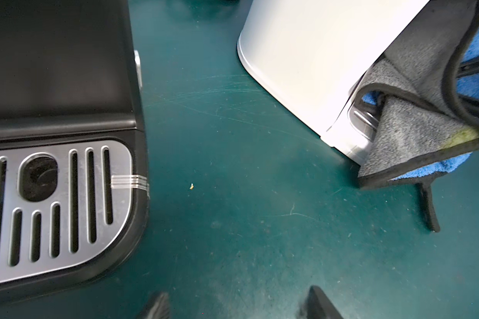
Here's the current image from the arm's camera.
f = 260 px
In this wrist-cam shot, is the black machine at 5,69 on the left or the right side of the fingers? Left.
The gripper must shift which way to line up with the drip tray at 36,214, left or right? Left.
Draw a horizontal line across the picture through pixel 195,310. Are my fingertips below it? No.
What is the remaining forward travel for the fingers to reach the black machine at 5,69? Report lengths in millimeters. Roughly 64mm.
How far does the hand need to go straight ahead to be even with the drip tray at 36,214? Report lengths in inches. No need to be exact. Roughly 2in.
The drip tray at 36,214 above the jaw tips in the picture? Yes.
